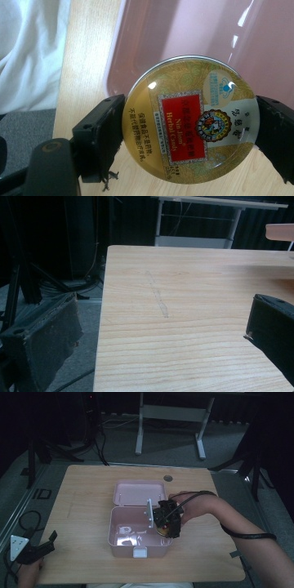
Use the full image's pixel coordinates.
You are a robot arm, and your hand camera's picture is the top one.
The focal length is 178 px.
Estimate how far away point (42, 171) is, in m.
0.051
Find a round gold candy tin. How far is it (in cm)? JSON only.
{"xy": [192, 120], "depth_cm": 8.4}
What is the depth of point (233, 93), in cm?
8.1
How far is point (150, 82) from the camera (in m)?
0.080
